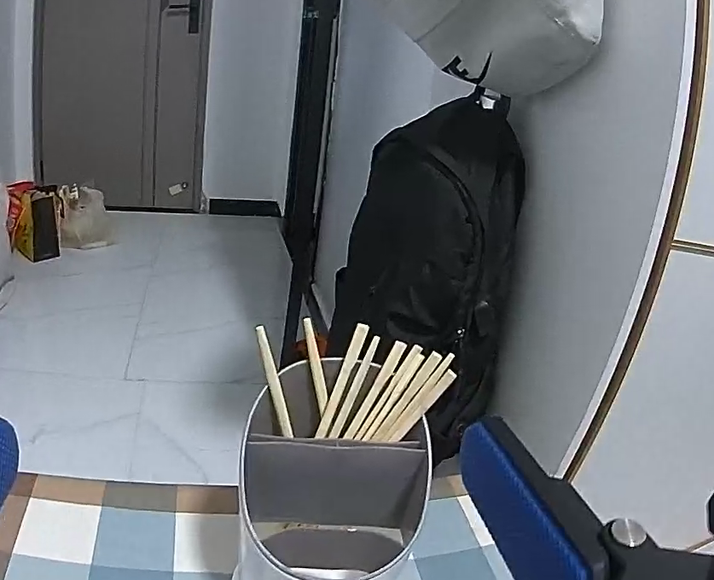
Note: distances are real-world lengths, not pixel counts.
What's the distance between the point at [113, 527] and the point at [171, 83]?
Around 2.30 m.
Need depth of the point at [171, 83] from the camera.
Around 2.23 m.
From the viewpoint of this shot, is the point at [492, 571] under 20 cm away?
No.
